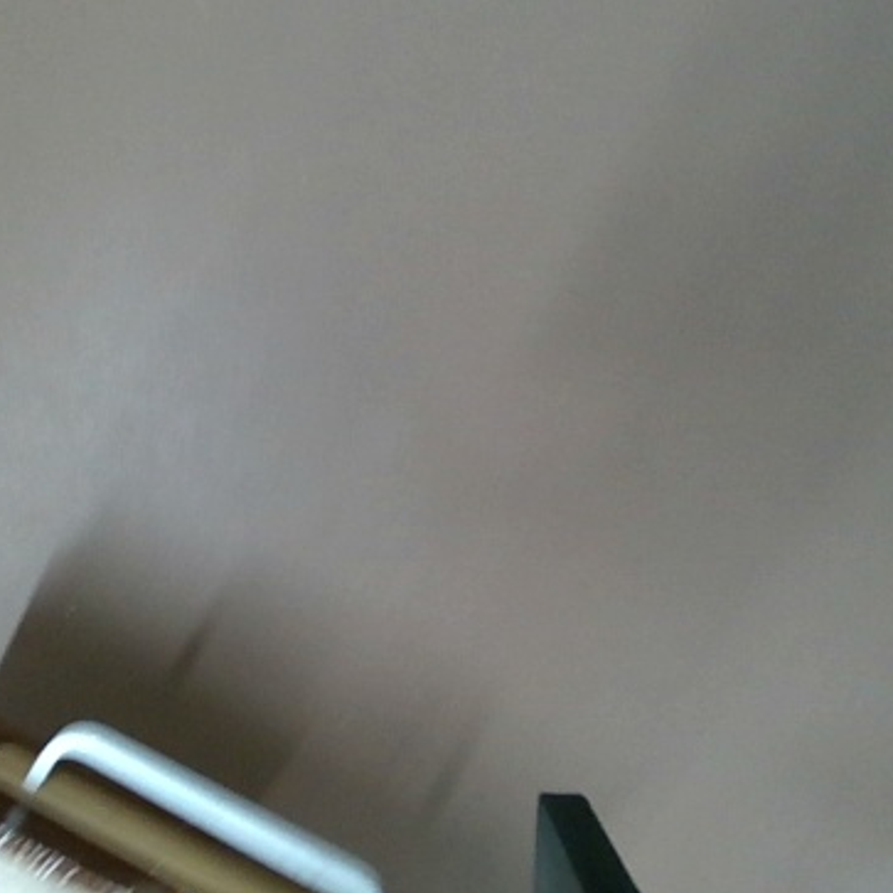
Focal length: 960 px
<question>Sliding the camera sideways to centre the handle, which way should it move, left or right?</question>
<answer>left</answer>
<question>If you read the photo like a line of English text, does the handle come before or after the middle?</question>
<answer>before</answer>
